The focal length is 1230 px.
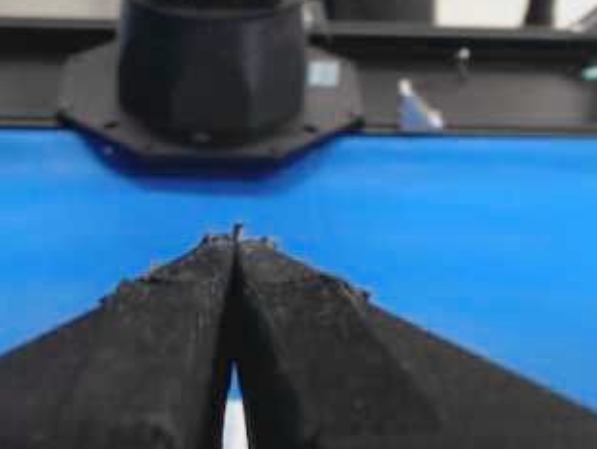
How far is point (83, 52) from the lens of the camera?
2.974ft

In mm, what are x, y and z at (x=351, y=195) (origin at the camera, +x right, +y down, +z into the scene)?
(32, -18, 763)

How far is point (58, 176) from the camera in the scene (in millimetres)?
763

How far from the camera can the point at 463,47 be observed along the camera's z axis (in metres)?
0.945

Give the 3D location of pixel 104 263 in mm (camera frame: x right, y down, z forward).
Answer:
(-108, 22, 680)

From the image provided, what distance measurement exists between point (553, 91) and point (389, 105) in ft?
0.414

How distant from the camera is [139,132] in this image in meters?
0.768

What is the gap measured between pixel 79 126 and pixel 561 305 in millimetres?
322

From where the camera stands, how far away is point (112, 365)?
0.312ft

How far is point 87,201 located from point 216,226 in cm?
8.3

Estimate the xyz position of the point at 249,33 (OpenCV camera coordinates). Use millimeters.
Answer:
(-29, -114, 735)

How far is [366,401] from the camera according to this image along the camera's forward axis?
9.4 centimetres

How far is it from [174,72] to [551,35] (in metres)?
0.343

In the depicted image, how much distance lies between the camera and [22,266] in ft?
2.200

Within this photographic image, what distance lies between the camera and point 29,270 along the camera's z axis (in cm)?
66.9

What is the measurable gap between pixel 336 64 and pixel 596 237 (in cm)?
23.9

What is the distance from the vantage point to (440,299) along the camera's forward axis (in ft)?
2.198
